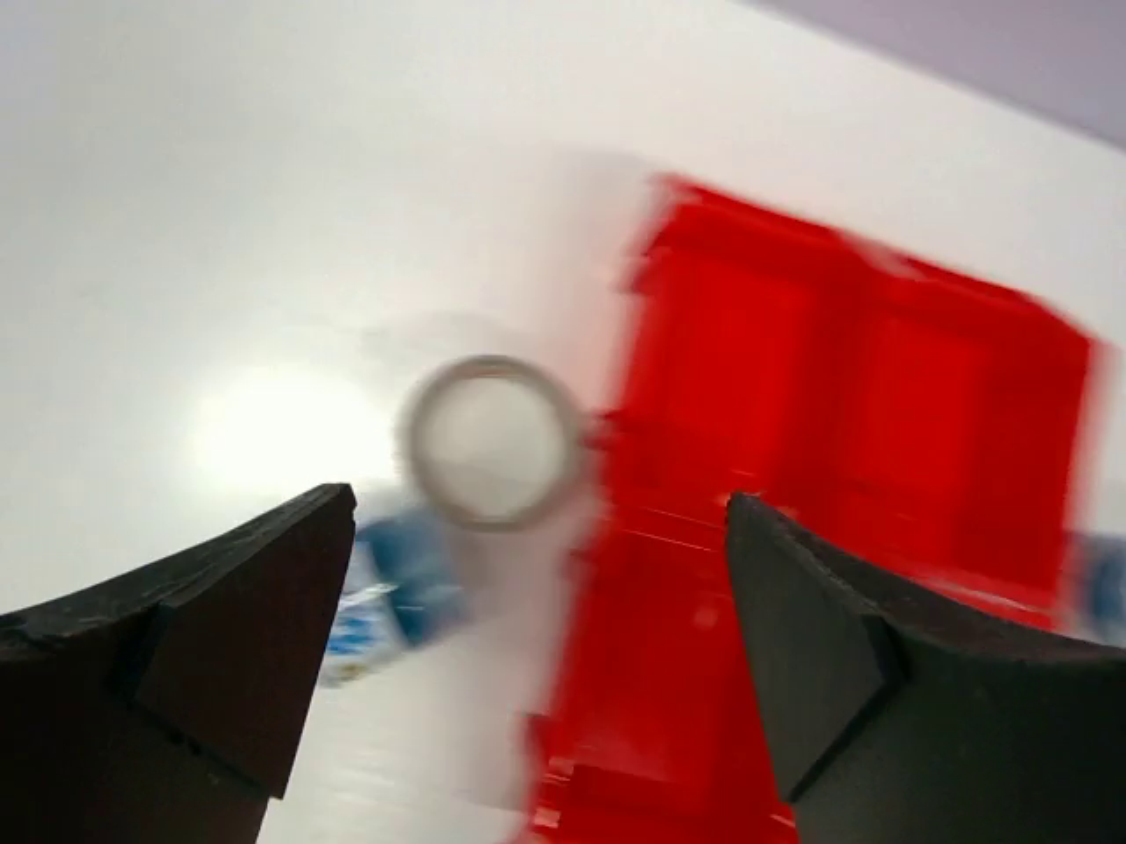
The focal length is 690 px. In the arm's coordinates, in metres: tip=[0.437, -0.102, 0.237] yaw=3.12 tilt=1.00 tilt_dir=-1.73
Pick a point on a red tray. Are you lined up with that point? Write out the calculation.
Red tray: pixel (892, 396)
Spot straight below the gripper: (470, 501)
Offset right in the picture: about 0.242 m
Offset up in the picture: about 0.061 m
Picture right, in the arm's axes = (cos(yaw), sin(yaw)) = (cos(3.12), sin(3.12)) = (-1.000, 0.022)
Picture up, in the arm's axes = (-sin(yaw), cos(yaw)) = (-0.022, -1.000)
Move = offset right * picture right + offset up * picture up = 0.242 * (-1.000, 0.022) + 0.061 * (-0.022, -1.000) = (-0.243, -0.056) m
Goal = tip + move = (0.437, -0.102) + (-0.243, -0.056) = (0.194, -0.158) m
Length of the move = sqrt((-0.243)^2 + (-0.056)^2) = 0.249 m
Lined up (within 0.02 m)? 0.249 >= 0.02, so no
